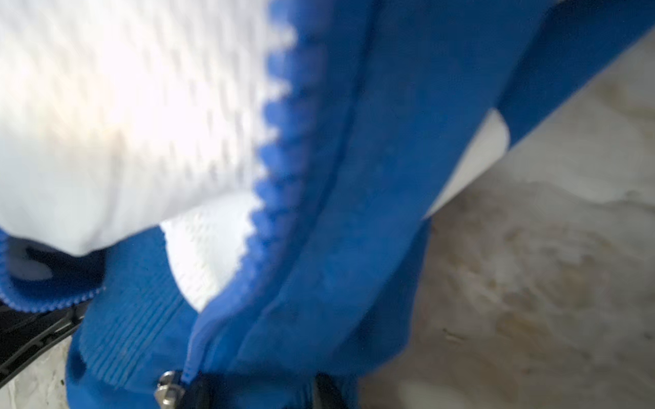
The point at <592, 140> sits 3.4 inches from the camera.
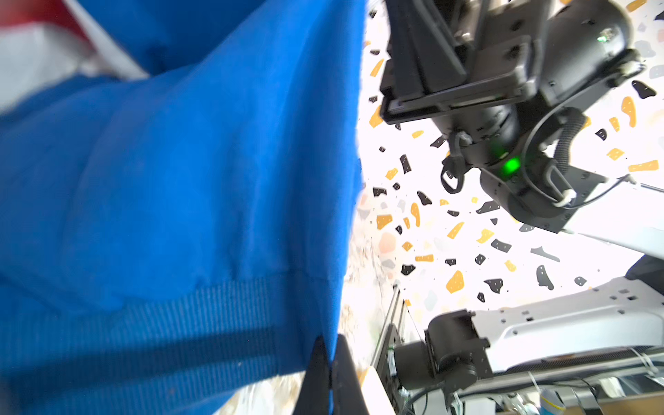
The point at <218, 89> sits 2.6 inches from the camera.
